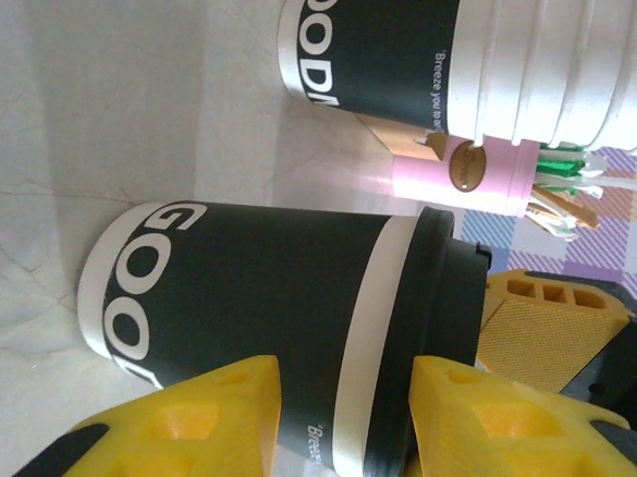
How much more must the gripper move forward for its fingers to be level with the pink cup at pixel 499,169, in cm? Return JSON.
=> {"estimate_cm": 37.8}
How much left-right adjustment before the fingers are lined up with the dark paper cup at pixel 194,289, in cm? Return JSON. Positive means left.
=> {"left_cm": 4.4}
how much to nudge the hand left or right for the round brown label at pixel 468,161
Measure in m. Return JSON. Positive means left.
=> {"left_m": -0.142}
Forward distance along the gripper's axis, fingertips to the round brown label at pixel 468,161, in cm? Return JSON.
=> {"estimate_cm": 39.1}
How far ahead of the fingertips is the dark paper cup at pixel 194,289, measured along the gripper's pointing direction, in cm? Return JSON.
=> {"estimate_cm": 3.4}
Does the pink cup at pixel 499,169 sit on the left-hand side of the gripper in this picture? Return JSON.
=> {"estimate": false}
